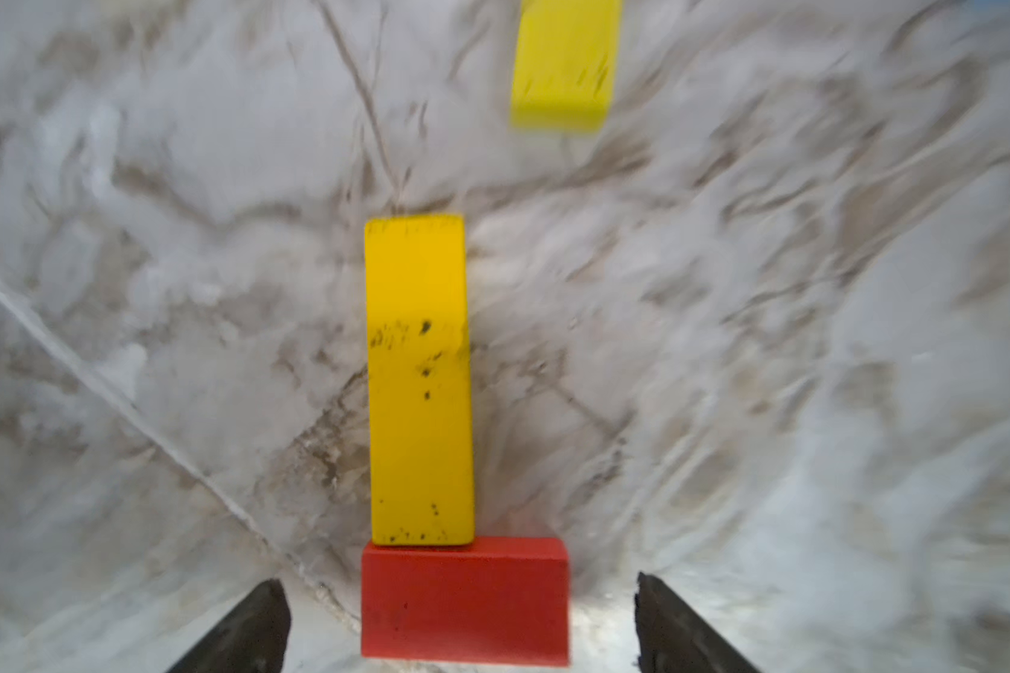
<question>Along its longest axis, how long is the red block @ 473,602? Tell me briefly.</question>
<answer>Roughly 6.0 centimeters.</answer>
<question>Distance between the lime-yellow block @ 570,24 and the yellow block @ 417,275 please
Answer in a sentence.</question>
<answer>My estimate is 8.6 centimeters.</answer>
